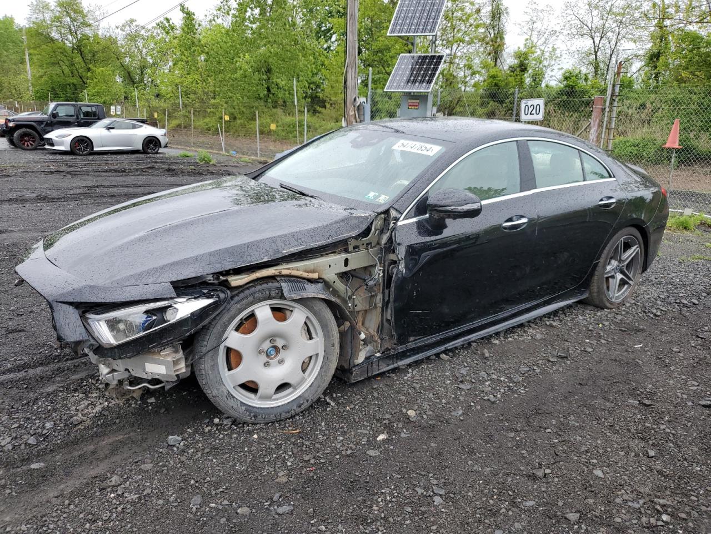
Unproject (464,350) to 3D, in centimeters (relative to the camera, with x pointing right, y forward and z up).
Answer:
(79, 389, -61)

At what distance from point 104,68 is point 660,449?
48174 mm

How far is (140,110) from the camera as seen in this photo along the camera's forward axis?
3077 centimetres

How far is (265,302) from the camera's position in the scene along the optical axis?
277 centimetres

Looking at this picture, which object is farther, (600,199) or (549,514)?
(600,199)

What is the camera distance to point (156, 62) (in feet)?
154

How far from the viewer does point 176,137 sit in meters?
27.4

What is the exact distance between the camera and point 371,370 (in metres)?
3.29

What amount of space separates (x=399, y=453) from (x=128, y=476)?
51.2 inches

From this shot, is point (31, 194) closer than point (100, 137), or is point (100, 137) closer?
point (31, 194)

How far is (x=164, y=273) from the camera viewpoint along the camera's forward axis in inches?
99.1

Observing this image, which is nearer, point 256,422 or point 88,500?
point 88,500

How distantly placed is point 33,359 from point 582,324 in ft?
13.5

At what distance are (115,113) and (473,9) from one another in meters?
19.4

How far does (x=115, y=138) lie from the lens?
59.6 ft

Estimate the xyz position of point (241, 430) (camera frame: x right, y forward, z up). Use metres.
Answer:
(-0.61, 2.86, -0.87)

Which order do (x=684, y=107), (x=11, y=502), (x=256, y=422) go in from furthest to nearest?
(x=684, y=107) > (x=256, y=422) > (x=11, y=502)

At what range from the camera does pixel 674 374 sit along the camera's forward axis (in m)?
3.67

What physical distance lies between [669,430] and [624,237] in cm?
202

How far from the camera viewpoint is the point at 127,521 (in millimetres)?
2217

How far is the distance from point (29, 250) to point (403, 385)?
2.42 m

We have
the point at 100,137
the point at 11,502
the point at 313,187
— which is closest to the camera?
the point at 11,502

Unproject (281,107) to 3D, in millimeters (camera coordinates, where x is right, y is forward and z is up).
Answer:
(-3872, 28047, 8339)
